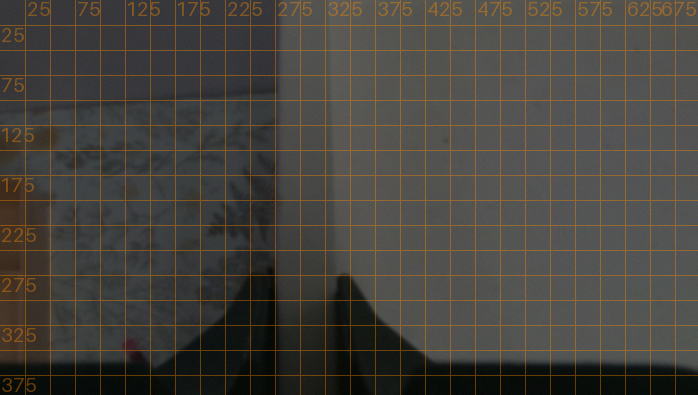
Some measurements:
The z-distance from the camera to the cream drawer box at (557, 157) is 19.0 cm.
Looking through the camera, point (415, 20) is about 20.4 cm away.
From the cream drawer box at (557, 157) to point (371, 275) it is 8.0 cm.
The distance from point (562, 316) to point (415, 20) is 11.6 cm.
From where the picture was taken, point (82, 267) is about 42.9 cm away.
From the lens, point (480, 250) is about 17.2 cm away.
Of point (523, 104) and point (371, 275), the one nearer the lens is point (371, 275).
